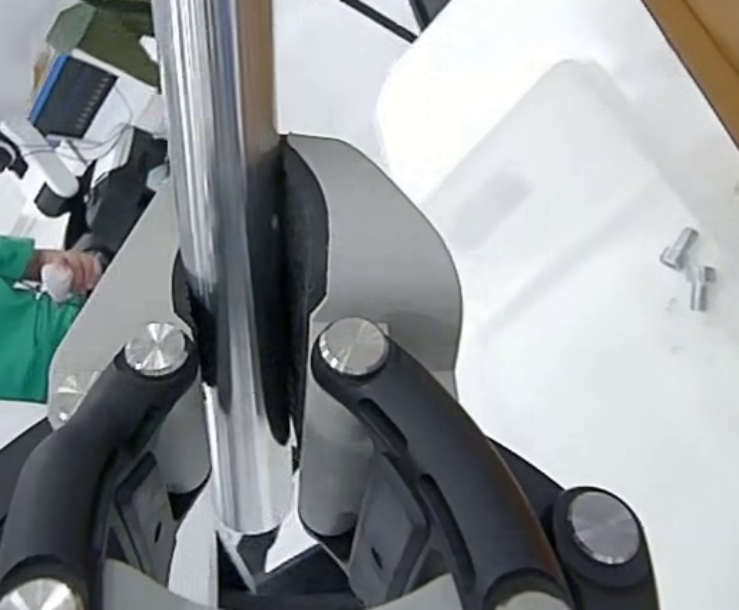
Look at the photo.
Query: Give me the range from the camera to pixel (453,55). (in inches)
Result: 22.3 in.
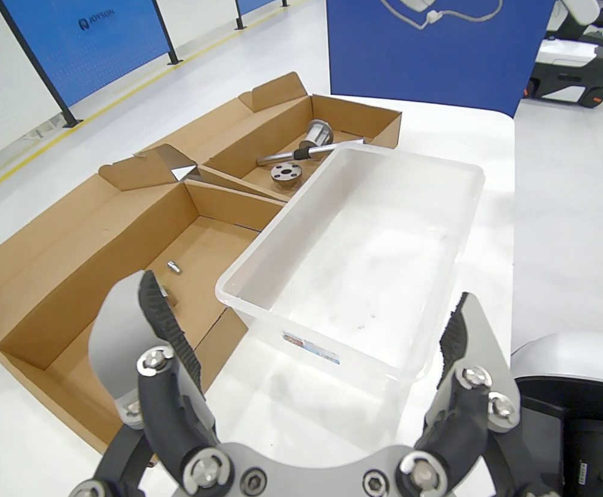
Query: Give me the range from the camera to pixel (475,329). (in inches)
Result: 3.7 in.
